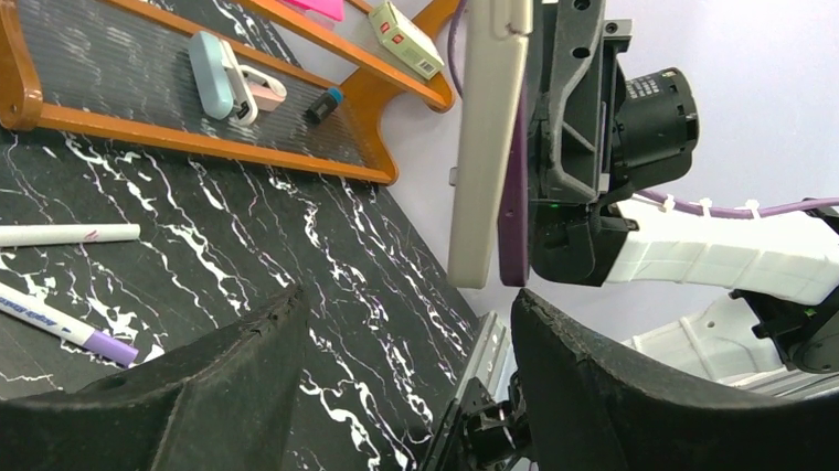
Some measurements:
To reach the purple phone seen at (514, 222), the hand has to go right.
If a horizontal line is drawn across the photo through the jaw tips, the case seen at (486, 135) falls above it.
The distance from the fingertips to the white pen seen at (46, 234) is 11 inches.
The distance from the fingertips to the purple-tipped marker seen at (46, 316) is 10 inches.
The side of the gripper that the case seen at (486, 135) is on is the right.
